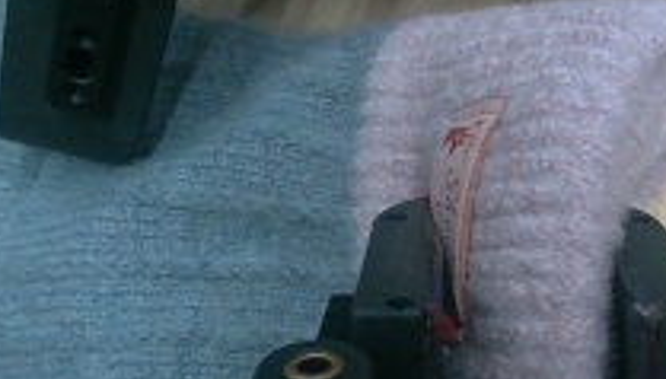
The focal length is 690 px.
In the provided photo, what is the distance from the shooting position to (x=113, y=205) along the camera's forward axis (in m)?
0.137

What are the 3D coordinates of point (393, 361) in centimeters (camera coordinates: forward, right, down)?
(7.4, 0.7, 1.9)

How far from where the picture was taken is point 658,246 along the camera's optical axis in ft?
0.279

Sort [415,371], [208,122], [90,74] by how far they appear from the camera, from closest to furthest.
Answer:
[415,371], [90,74], [208,122]

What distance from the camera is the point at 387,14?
0.540ft

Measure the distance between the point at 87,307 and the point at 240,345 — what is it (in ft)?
0.094

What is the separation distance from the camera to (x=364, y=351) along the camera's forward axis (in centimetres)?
7.5

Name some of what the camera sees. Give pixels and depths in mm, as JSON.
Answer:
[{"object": "cuff", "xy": [533, 272], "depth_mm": 83}, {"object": "knit glove", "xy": [87, 237], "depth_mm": 133}]

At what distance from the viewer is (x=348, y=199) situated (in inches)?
4.99

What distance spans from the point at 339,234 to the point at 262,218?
15mm

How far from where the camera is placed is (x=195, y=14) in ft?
0.597

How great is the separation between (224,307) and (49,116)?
1.82 inches

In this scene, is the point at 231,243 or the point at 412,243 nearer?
the point at 412,243

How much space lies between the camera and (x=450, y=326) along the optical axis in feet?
0.287

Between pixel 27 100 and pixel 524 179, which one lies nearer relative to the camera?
pixel 524 179

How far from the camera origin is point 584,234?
0.271ft

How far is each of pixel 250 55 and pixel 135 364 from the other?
0.077m

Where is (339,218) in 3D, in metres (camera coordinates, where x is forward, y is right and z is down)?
(0.125, 0.002, 0.005)
